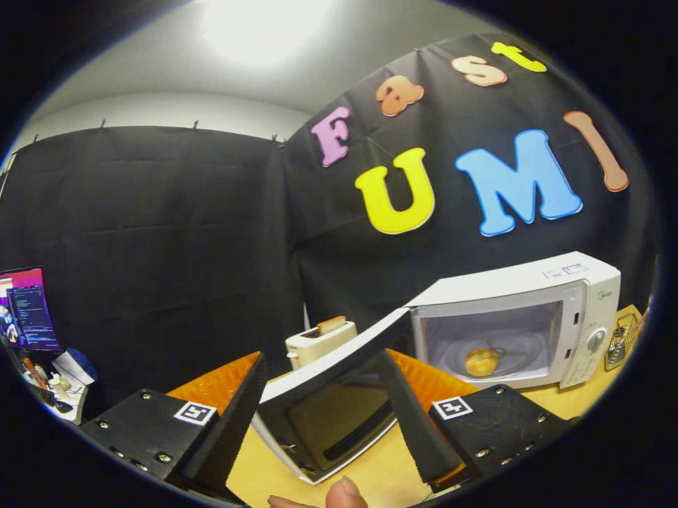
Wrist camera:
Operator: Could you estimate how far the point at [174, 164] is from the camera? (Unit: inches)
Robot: 29.3 in
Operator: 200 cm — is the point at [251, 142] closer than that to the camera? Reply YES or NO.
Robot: YES
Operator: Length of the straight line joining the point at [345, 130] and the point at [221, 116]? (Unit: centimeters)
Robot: 127.1 cm
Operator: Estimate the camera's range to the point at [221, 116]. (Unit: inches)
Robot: 54.0 in
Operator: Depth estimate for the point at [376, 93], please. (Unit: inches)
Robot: 29.2 in
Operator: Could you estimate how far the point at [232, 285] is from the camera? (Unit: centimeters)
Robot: 84.5 cm
